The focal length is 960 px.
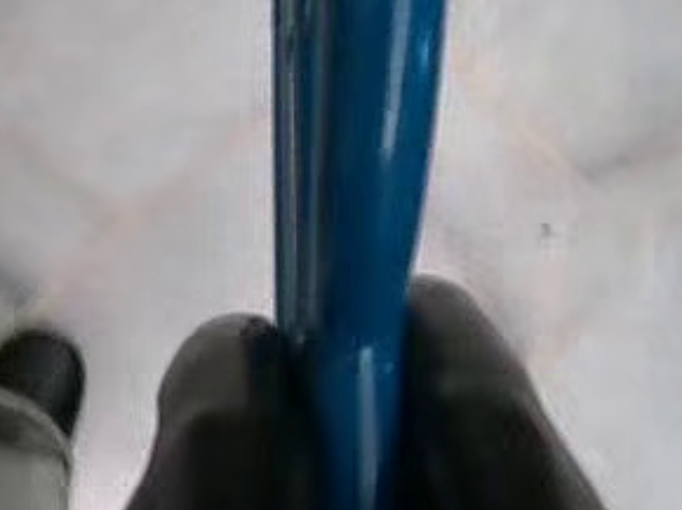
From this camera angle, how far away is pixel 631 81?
691mm

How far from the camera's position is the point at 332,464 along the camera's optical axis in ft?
0.227

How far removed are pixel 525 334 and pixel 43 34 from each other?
0.382 meters

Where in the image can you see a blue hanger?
(363, 34)

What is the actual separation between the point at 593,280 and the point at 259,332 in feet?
2.084

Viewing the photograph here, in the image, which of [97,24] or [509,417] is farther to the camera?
[97,24]

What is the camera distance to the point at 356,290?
7.1 centimetres

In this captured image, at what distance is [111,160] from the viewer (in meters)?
0.612

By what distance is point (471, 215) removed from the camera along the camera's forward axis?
66.6 centimetres

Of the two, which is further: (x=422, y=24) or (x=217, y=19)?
(x=217, y=19)

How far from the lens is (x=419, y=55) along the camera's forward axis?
71 mm

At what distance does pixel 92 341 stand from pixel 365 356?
56.6cm

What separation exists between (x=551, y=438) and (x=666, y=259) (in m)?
0.666

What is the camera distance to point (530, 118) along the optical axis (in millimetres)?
674

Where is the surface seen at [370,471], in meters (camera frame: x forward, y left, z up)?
(0.069, -0.002, -0.016)

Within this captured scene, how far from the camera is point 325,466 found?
2.73 inches

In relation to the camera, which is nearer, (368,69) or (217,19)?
(368,69)

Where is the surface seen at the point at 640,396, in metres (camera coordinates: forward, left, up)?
(0.704, -0.210, -0.101)
